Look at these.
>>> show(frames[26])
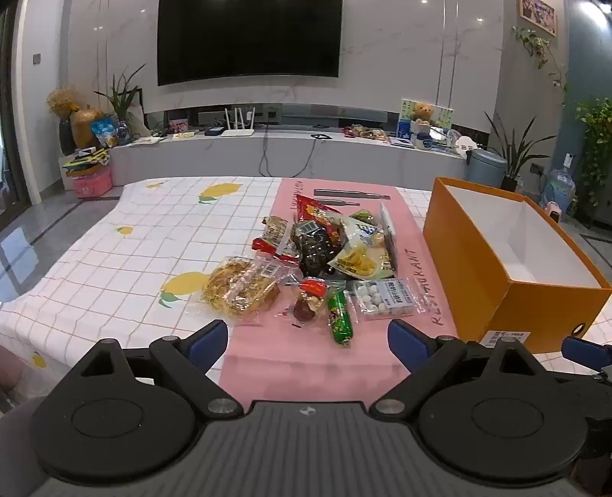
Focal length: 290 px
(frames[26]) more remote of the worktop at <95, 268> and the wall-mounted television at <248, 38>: the wall-mounted television
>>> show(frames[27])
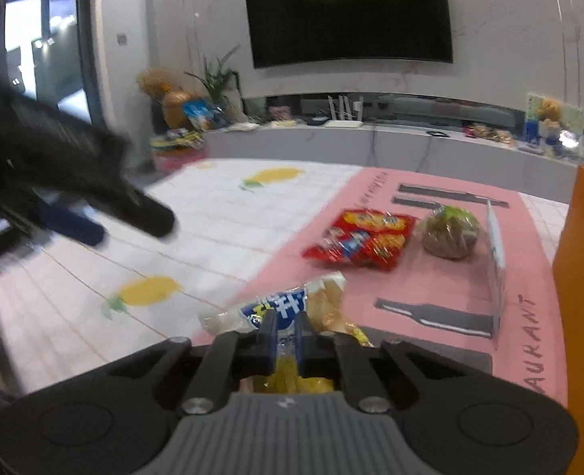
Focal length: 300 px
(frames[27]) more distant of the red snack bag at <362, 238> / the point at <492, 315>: the red snack bag at <362, 238>
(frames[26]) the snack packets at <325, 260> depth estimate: 15.1 inches
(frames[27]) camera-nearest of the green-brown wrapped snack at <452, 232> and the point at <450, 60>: the green-brown wrapped snack at <452, 232>
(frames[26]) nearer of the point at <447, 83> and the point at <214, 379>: the point at <214, 379>
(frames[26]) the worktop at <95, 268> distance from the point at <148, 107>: 74.1 inches
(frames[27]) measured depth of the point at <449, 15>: 40.4 inches
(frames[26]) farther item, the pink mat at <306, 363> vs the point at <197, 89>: the point at <197, 89>
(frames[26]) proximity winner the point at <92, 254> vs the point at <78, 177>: the point at <92, 254>
